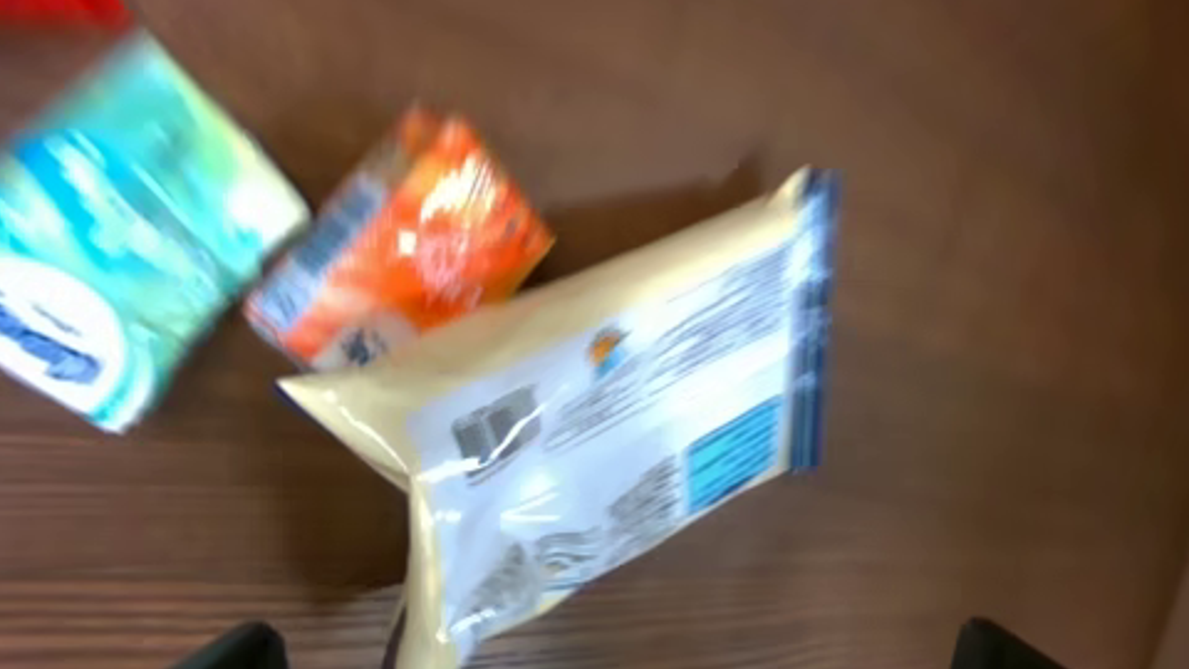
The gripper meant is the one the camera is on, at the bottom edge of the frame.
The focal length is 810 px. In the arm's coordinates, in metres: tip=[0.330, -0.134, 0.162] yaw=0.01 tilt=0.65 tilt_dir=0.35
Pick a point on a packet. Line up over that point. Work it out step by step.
Packet: at (605, 402)
Going straight down, the gripper lands at: (324, 421)
Error right in the picture: about 0.088 m
Error up in the picture: about -0.013 m, ignoring height (the point only appears above the landing spot because of the viewpoint)
Picture right, in the arm's axes = (cos(yaw), sin(yaw)) = (cos(0.01), sin(0.01)) = (1.000, 0.010)
Picture up, in the arm's axes = (-sin(yaw), cos(yaw)) = (-0.010, 1.000)
Move = error right * picture right + error up * picture up = 0.088 * (1.000, 0.010) + (-0.013) * (-0.010, 1.000) = (0.088, -0.012) m
Goal = tip + move = (0.330, -0.134) + (0.088, -0.012) = (0.418, -0.146) m
Length of the move = sqrt(0.088^2 + (-0.012)^2) = 0.089 m
Lined up to begin with (within 0.02 m)? 0.089 >= 0.02, so no
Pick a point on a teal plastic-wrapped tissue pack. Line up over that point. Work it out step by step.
Teal plastic-wrapped tissue pack: at (78, 263)
Going straight down, the gripper lands at: (324, 421)
Error right in the picture: about -0.043 m
Error up in the picture: about 0.036 m
Picture right, in the arm's axes = (cos(yaw), sin(yaw)) = (cos(0.01), sin(0.01)) = (1.000, 0.010)
Picture up, in the arm's axes = (-sin(yaw), cos(yaw)) = (-0.010, 1.000)
Move = error right * picture right + error up * picture up = -0.043 * (1.000, 0.010) + 0.036 * (-0.010, 1.000) = (-0.043, 0.036) m
Goal = tip + move = (0.330, -0.134) + (-0.043, 0.036) = (0.287, -0.098) m
Length of the move = sqrt((-0.043)^2 + 0.036^2) = 0.056 m
Lined up to begin with (within 0.02 m)? 0.056 >= 0.02, so no
